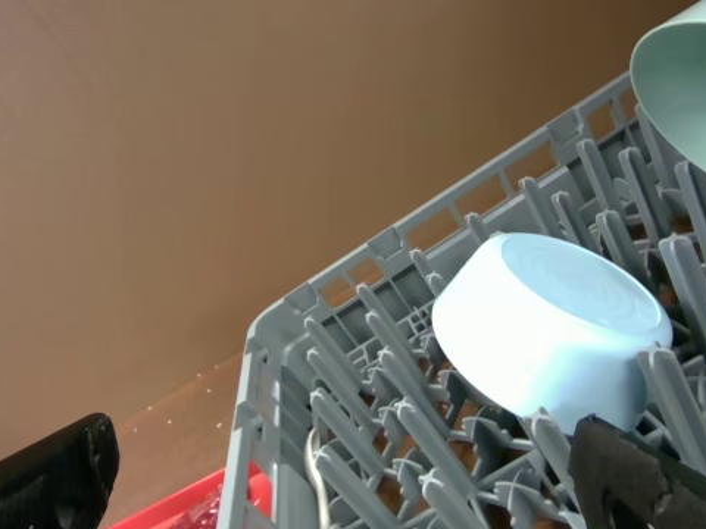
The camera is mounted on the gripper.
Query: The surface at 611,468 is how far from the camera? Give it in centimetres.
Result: 8.3 centimetres.
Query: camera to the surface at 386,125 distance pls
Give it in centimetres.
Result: 56.9 centimetres.
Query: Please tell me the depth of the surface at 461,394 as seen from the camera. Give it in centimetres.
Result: 33.8 centimetres.
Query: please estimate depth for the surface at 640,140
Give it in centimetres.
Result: 41.3 centimetres.
